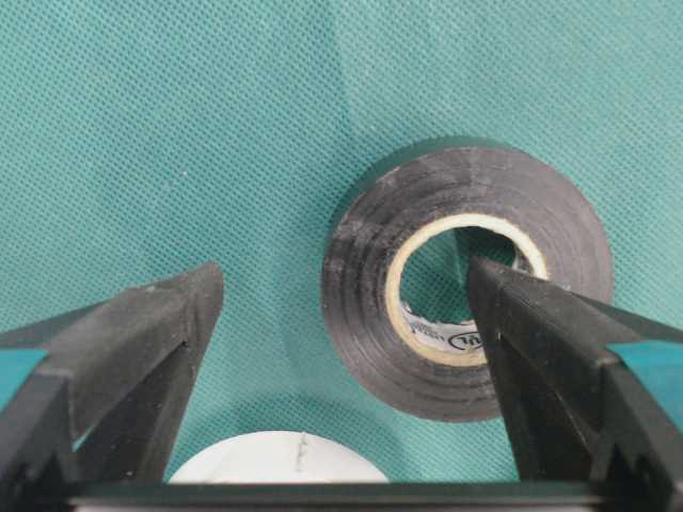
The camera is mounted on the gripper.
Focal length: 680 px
The camera's distance to the small white tape roll near [279, 458] comes out to seventeen centimetres.
Comparing the black tape roll near [466, 278] and the point at [587, 390], the more distant object is the black tape roll near [466, 278].
The camera's distance to the point at [639, 475] comes out to nine centimetres.
The distance from the camera to the point at [453, 316] is eighteen centimetres.
